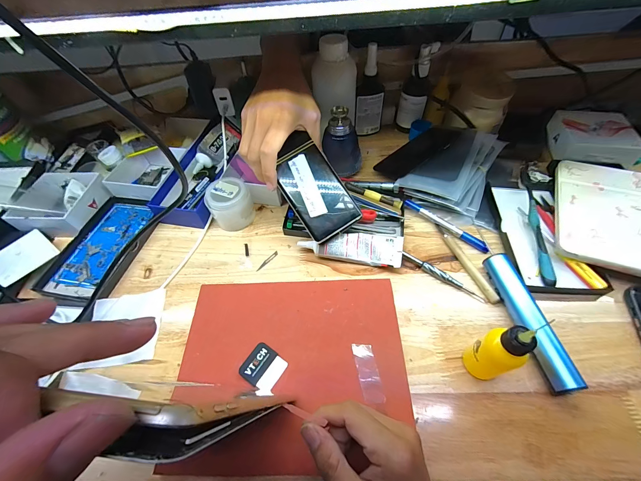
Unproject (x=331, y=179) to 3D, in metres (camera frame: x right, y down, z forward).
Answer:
(0.015, -0.081, 0.379)

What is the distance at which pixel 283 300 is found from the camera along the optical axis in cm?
35.7

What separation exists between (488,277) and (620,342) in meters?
0.143

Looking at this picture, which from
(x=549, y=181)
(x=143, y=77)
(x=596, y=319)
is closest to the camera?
(x=596, y=319)

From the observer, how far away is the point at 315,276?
1.261 ft

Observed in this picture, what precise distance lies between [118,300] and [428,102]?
0.594 m

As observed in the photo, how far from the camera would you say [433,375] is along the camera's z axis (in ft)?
1.002

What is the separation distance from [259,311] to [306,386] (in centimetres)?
10.4

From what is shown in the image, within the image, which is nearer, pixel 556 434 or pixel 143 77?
pixel 556 434

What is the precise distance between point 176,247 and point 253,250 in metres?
0.119

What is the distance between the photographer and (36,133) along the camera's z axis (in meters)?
0.548

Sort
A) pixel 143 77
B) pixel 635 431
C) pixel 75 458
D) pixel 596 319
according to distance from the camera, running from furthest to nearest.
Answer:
pixel 143 77, pixel 596 319, pixel 635 431, pixel 75 458

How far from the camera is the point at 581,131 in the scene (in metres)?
0.470

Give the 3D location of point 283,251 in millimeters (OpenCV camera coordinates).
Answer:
(-53, 17, 410)

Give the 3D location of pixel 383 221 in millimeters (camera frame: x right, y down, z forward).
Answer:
(95, -29, 428)

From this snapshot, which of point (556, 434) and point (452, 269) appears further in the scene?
point (452, 269)

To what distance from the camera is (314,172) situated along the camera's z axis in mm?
375

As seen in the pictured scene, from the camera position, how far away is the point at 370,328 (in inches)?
13.00

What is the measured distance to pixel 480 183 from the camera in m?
0.434

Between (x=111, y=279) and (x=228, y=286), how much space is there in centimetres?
16.6

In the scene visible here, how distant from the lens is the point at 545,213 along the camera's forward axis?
0.416 meters

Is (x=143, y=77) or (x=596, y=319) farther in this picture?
(x=143, y=77)

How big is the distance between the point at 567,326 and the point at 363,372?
0.242 m
